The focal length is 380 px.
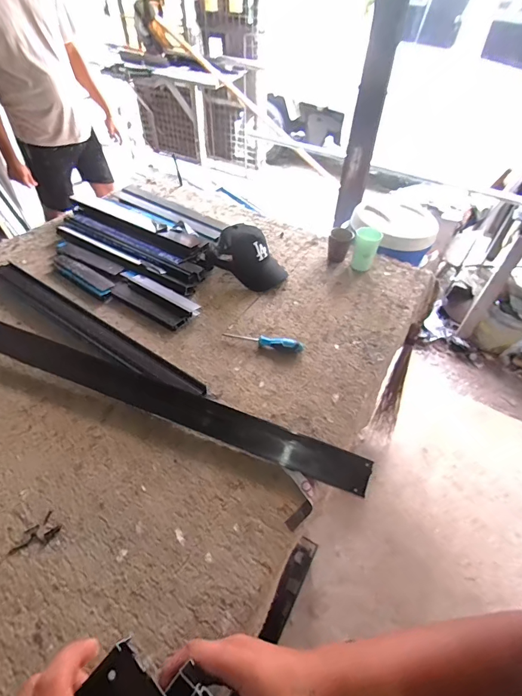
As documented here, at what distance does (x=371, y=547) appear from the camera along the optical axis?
1362 mm

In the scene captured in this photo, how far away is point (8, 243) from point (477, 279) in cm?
244.3

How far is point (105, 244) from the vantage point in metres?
1.18

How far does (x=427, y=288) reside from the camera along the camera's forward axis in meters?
1.18

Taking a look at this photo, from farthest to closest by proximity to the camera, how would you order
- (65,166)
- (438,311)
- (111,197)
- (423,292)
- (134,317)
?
1. (438,311)
2. (65,166)
3. (111,197)
4. (423,292)
5. (134,317)

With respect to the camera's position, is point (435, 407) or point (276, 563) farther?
point (435, 407)

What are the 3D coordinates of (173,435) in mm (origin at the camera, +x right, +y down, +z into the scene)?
(-177, 177, 766)

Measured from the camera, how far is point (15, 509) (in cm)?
65.4

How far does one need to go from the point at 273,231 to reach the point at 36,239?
774 mm

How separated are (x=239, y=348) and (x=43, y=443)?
463 mm

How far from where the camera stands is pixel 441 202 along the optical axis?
2304mm

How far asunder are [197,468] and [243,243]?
0.65m

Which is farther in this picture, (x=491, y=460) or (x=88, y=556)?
(x=491, y=460)

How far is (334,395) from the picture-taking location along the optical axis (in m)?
0.87

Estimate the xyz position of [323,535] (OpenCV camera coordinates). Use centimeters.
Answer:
(22.4, 67.3, 136.4)

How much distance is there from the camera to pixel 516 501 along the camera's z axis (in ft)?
4.95

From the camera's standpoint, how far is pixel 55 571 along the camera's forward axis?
23.44 inches

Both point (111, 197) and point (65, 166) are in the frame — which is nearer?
point (111, 197)

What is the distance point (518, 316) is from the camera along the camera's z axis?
2203 mm

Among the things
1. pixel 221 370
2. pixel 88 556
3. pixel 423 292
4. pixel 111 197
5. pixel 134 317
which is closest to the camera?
pixel 88 556

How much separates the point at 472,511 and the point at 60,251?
5.726ft

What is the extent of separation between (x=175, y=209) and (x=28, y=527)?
105.4 centimetres

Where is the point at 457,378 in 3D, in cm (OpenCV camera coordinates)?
(110.7, 17.3, 213.4)
